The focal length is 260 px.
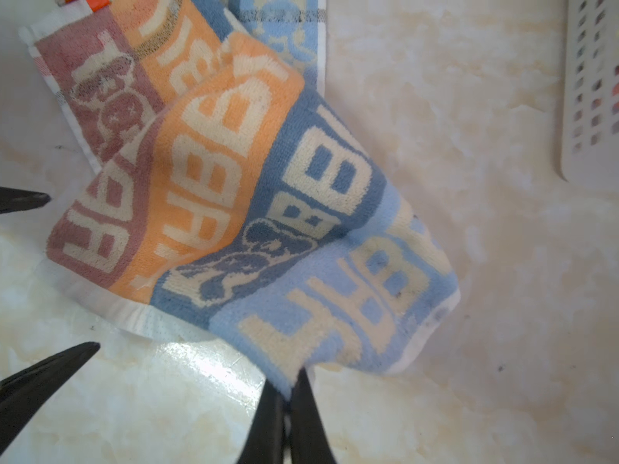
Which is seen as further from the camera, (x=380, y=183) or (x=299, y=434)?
(x=380, y=183)

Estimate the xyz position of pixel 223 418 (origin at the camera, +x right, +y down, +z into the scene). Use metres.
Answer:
(-0.060, 0.121, 0.175)

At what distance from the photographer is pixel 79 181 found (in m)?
0.179

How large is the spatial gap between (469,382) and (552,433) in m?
0.062

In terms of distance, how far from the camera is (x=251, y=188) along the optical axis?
14.6 cm

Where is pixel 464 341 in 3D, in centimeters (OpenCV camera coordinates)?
(10.7, 7.1, 19.3)

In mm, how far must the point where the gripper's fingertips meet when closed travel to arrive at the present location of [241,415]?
114

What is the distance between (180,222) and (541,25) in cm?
30.1

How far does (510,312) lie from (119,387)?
0.279 meters

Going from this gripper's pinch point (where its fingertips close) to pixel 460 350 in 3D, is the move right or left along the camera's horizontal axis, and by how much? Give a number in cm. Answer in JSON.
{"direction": "right", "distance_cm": 11.4}

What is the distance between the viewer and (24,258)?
0.172 meters

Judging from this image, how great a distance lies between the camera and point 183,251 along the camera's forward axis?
17.2 centimetres

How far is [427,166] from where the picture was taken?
0.659 feet

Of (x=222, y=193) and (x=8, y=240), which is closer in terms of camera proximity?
(x=222, y=193)

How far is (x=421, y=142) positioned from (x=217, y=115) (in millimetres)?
148

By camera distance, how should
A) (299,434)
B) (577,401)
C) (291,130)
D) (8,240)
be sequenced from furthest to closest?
(577,401)
(8,240)
(291,130)
(299,434)

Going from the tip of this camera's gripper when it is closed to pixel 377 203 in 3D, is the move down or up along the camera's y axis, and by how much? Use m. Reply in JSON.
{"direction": "up", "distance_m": 0.065}

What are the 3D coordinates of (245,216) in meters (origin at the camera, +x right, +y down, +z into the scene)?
(-0.041, -0.009, 0.160)

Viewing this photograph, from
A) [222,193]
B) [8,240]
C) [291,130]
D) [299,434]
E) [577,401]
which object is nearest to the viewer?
[299,434]

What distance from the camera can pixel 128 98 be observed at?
187 mm

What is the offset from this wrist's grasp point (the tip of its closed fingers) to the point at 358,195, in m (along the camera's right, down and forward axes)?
(0.035, -0.068, 0.046)

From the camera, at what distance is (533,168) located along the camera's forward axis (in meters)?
0.207

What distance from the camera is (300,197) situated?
0.142 metres

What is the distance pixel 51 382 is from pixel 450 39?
0.319 metres

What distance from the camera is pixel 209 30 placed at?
0.581 feet

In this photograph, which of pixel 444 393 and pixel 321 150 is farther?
pixel 444 393

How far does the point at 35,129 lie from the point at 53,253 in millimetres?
92
